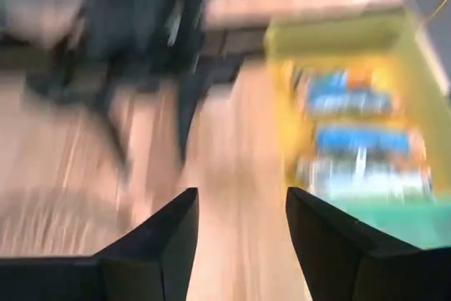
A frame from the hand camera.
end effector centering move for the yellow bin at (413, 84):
right by 24.6 centimeters; up by 1.6 centimeters
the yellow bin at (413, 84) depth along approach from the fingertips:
26.1 centimeters
